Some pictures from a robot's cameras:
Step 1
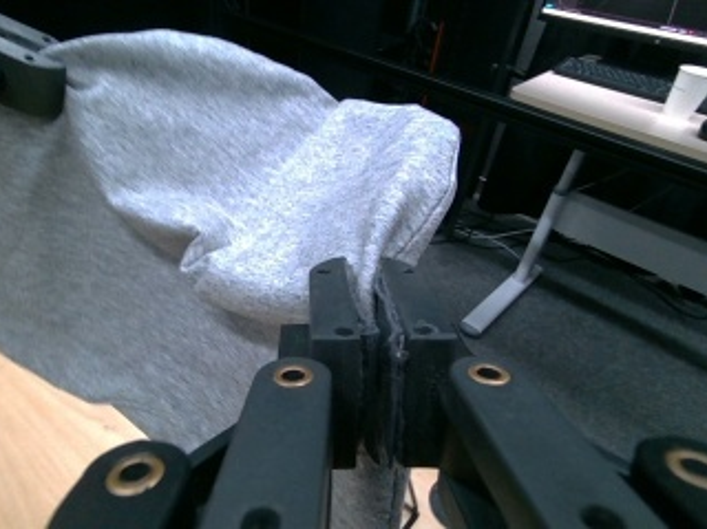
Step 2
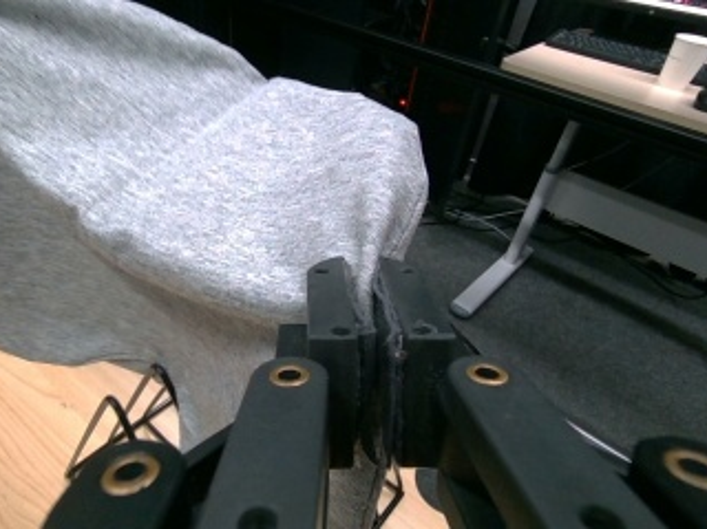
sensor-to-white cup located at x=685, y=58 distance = 101.0 centimetres
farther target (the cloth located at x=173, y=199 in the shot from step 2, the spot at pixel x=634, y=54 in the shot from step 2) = the spot at pixel x=634, y=54 in the shot from step 2
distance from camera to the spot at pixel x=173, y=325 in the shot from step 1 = 18.2 centimetres
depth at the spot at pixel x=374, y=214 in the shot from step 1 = 13.9 centimetres
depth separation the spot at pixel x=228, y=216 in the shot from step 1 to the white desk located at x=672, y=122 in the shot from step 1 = 87.4 centimetres
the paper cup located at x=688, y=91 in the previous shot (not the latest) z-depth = 104.5 centimetres
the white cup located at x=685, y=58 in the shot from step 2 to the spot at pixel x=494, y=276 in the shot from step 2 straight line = 79.8 centimetres
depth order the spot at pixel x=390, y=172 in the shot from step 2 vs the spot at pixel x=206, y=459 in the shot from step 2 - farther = the spot at pixel x=390, y=172 in the shot from step 2
